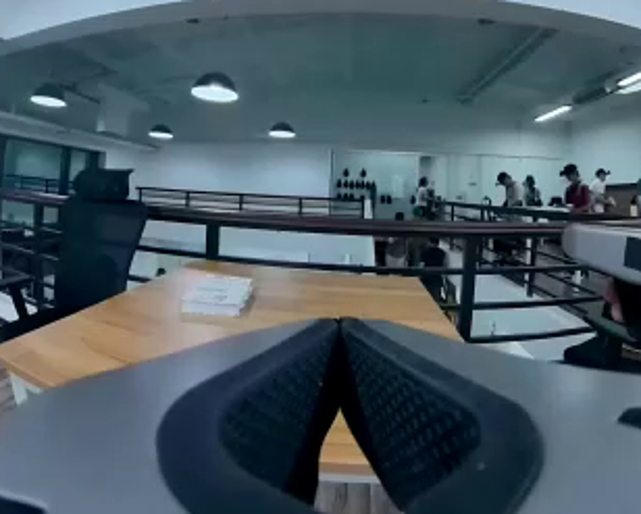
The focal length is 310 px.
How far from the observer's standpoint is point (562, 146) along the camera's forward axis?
5.617m

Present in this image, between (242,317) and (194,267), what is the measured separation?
1.937ft

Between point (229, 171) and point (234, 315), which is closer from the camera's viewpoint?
point (234, 315)

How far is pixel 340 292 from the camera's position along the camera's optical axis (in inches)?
49.42

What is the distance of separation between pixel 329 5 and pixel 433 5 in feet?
2.085

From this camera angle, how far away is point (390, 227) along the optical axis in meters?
1.551

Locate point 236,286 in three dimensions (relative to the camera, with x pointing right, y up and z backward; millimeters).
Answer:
(-297, -109, -1131)

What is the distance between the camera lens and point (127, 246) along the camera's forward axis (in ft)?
4.866

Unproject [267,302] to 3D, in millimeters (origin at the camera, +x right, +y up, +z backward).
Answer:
(-180, -159, -1101)

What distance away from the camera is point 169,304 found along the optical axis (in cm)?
100.4

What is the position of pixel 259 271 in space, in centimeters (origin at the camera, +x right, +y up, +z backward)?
(-27.9, -7.1, -146.2)

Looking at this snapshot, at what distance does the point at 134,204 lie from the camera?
1484 millimetres

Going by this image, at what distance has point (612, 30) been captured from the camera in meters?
1.223

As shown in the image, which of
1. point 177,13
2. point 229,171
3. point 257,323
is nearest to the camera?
point 257,323

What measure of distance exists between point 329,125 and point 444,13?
5.144 meters

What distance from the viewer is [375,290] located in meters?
1.292

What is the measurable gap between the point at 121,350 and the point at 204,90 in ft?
11.129

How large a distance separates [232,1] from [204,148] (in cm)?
604.3

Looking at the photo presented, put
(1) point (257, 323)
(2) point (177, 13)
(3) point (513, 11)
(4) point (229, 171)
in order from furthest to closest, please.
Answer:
(4) point (229, 171)
(2) point (177, 13)
(3) point (513, 11)
(1) point (257, 323)

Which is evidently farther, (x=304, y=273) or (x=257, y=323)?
(x=304, y=273)

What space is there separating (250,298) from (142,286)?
40.7 centimetres

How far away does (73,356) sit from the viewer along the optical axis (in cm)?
64.1

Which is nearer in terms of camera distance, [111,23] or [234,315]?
[234,315]
